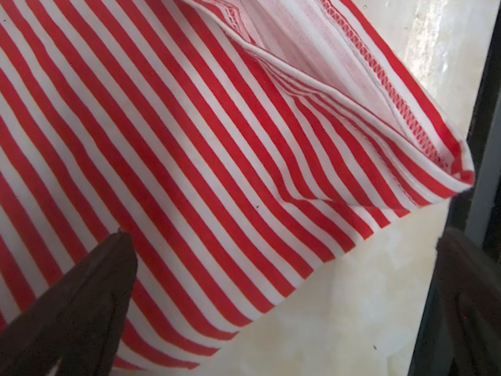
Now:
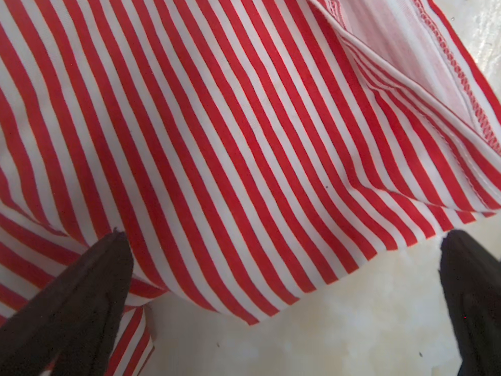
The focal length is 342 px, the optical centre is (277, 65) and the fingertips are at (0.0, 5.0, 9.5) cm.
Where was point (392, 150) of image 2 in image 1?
[319, 158]
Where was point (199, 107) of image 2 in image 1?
[93, 149]
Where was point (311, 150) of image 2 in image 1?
[236, 171]
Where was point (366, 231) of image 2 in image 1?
[300, 245]
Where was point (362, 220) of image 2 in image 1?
[296, 234]
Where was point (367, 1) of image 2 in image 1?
[265, 6]
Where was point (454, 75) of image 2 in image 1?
[369, 71]
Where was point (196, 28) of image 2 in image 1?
[79, 59]
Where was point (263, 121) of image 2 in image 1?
[174, 150]
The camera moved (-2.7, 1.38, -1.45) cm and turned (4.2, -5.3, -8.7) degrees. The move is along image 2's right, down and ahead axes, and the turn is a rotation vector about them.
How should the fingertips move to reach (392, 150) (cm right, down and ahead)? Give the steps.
In image 1: (319, 158)
Lens distortion: small
With the camera's turn undone = (319, 158) rotated by (-4.2, 5.3, 8.7) degrees = (336, 195)
Disparity in x = 336 − 392 = -56 px
Pixels from centre = 336 − 277 = 59 px
Depth = (focal length × move right − pixels from centre × move ahead) ÷ disparity = (342 × (-2.7) − 59 × (-1.45)) ÷ (-56) = (-923.4 − (-85.55)) ÷ (-56) = -837.85 ÷ (-56) = 15.0 cm
Right of the camera ≈ 5.0 cm
Down from the camera ≈ 3.5 cm
From the fingertips = (right, down, depth) − fingertips = (5.0, 3.5, 15.0) − (0.0, 5.0, 9.5) = (5.0, -1.5, 5.5) cm
Would closing now pinch that exact spot? no
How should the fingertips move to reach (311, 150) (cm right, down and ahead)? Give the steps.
In image 1: (236, 171)
Lens distortion: small
With the camera's turn undone = (236, 171) rotated by (-4.2, 5.3, 8.7) degrees = (249, 193)
Disparity in x = 249 − 311 = -62 px
Pixels from centre = 249 − 277 = -28 px
Depth = (focal length × move right − pixels from centre × move ahead) ÷ disparity = (342 × (-2.7) − (-28) × (-1.45)) ÷ (-62) = (-923.4 − 40.6) ÷ (-62) = -964 ÷ (-62) = 15.5 cm
Right of the camera ≈ 1.5 cm
Down from the camera ≈ 3.6 cm
From the fingertips = (right, down, depth) − fingertips = (1.5, 3.6, 15.5) − (0.0, 5.0, 9.5) = (1.5, -1.4, 6.0) cm
Would closing now pinch that exact spot? no
